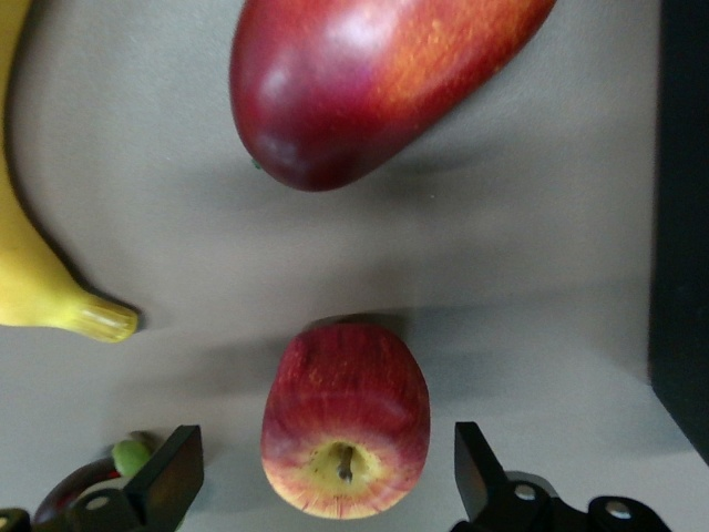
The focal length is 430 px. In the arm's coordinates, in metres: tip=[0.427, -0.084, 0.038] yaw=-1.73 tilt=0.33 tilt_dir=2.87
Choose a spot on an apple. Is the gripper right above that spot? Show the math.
Apple: pixel (345, 422)
Spot straight below the gripper: (331, 433)
Error right in the picture ≈ 0.006 m
Error up in the picture ≈ 0.013 m
Picture right, in the arm's axes = (cos(yaw), sin(yaw)) = (cos(-1.73), sin(-1.73)) = (-0.159, -0.987)
Picture up, in the arm's axes = (-sin(yaw), cos(yaw)) = (0.987, -0.159)
Move = error right × picture right + error up × picture up = 0.006 × (-0.159, -0.987) + 0.013 × (0.987, -0.159) = (0.012, -0.008) m
Goal = tip + move = (0.427, -0.084) + (0.012, -0.008) = (0.439, -0.092) m
Length of the move = √(0.012² + (-0.008)²) = 0.014 m
Lined up (within 0.02 m)? 0.014 < 0.02, so yes
